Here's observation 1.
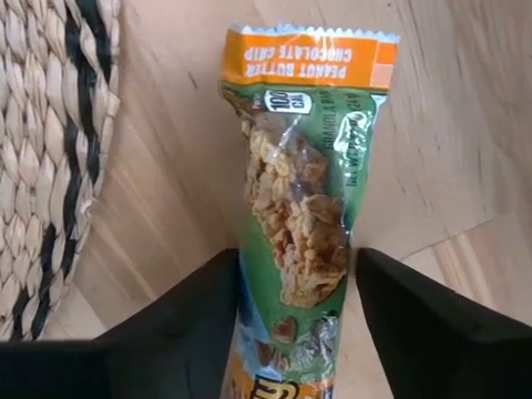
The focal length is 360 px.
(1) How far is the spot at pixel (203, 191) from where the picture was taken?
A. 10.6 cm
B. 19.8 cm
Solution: A.
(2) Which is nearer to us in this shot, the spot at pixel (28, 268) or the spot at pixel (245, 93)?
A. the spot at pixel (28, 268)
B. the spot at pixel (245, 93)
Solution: B.
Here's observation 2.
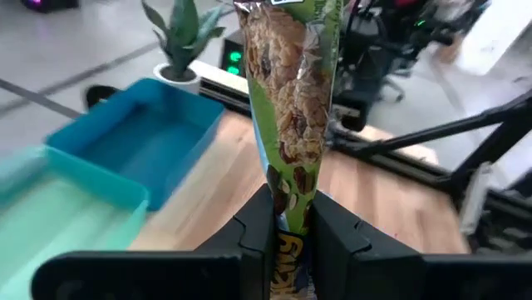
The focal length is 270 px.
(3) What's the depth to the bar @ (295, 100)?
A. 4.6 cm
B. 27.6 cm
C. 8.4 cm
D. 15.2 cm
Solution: C.
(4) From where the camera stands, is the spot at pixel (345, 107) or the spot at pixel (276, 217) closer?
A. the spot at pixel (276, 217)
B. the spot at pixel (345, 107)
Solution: A.
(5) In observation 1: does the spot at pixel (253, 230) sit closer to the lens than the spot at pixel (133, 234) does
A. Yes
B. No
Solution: A.
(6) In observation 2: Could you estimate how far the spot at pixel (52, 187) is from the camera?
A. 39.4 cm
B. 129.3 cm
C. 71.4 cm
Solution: A.
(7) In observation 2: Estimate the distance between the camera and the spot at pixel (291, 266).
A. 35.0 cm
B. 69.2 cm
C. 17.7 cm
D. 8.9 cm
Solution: D.
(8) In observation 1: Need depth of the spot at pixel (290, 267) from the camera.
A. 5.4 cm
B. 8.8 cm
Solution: B.
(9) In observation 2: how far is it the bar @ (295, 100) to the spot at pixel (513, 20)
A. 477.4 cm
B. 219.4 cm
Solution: A.
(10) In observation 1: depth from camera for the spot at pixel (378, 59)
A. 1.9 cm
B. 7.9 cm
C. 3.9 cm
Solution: B.
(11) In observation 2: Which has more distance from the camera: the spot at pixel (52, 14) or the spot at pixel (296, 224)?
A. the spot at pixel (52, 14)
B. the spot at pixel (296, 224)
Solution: A.
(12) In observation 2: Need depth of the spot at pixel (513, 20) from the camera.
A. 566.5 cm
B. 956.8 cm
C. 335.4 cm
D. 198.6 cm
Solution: C.
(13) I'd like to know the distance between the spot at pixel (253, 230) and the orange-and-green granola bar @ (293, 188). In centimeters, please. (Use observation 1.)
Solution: 1.4 cm.
